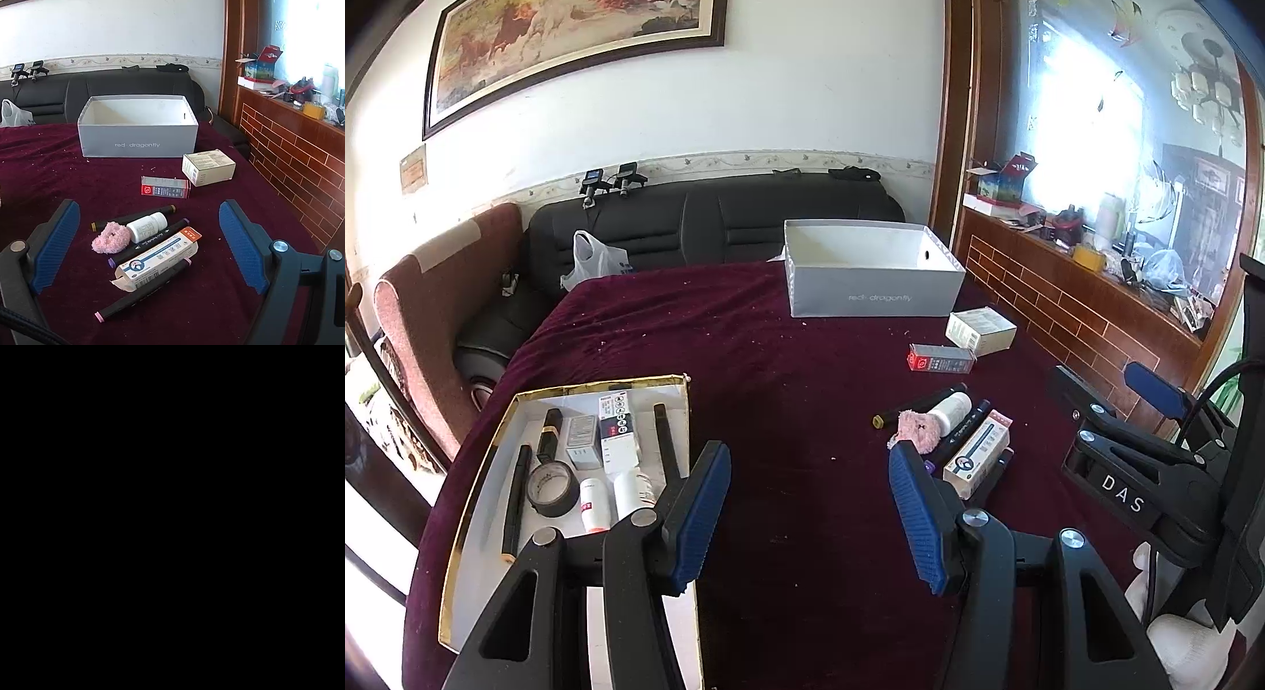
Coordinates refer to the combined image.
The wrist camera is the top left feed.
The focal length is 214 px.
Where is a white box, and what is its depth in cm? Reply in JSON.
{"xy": [208, 168], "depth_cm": 43.6}
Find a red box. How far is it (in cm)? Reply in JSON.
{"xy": [165, 187], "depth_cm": 40.4}
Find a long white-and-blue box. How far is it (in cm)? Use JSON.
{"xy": [157, 261], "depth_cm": 25.8}
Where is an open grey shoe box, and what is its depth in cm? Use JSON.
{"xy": [138, 141], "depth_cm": 51.9}
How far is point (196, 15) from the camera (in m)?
1.59
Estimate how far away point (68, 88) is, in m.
1.47
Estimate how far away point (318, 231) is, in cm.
69.7
